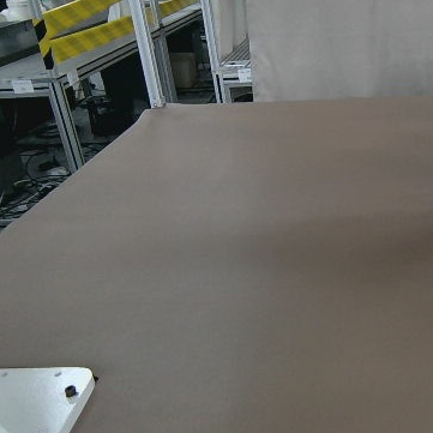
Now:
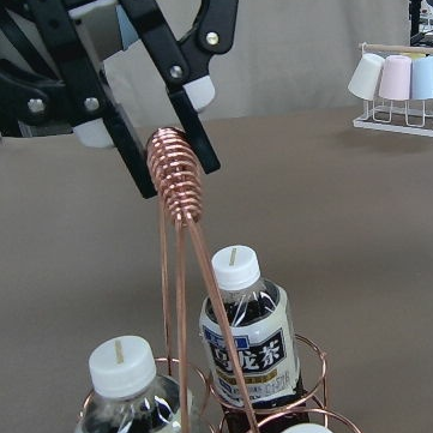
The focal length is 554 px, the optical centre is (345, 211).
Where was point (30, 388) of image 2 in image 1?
[208, 301]
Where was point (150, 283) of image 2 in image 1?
[299, 232]
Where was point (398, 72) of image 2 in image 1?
out of view
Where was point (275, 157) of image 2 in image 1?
[406, 135]
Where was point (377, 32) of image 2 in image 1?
out of view
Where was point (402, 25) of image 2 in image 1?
out of view
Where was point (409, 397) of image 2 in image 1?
out of view
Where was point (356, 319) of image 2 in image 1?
out of view
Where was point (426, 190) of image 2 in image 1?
out of view
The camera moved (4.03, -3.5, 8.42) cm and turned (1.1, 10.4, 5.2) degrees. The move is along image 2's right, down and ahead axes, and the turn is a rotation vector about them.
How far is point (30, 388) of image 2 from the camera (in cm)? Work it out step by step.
Match in image 1: (208, 301)
Lens distortion: small
Corrected for the turn = (208, 301) rotated by (-1.1, -10.4, -5.2) degrees = (105, 336)
Disparity in x = 105 − 30 = 75 px
Pixels from centre = 105 − 345 = -240 px
Depth = (focal length × move right − pixels from centre × move ahead) ÷ disparity = (554 × 4.03 − (-240) × 8.42) ÷ 75 = (2232.62 − (-2020.8)) ÷ 75 = 4253.42 ÷ 75 = 56.7 cm
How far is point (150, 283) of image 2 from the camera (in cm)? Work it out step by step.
Match in image 1: (299, 232)
Lens distortion: small
Corrected for the turn = (299, 232) rotated by (-1.1, -10.4, -5.2) degrees = (198, 252)
Disparity in x = 198 − 150 = 48 px
Pixels from centre = 198 − 345 = -147 px
Depth = (focal length × move right − pixels from centre × move ahead) ÷ disparity = (554 × 4.03 − (-147) × 8.42) ÷ 48 = (2232.62 − (-1237.74)) ÷ 48 = 3470.36 ÷ 48 = 72.3 cm
